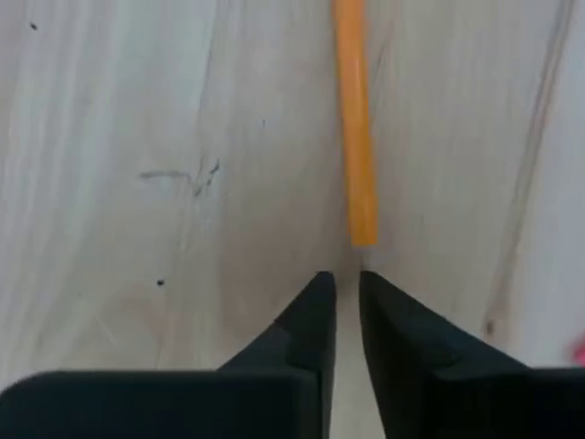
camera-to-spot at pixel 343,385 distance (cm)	11.3
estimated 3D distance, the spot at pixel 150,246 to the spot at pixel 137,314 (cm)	1.9
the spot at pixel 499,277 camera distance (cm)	11.2
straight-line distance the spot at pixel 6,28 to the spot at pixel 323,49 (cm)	7.8
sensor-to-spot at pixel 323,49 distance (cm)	10.4
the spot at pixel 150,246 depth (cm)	10.6
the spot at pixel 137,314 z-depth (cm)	10.8
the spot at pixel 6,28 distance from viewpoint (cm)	10.0
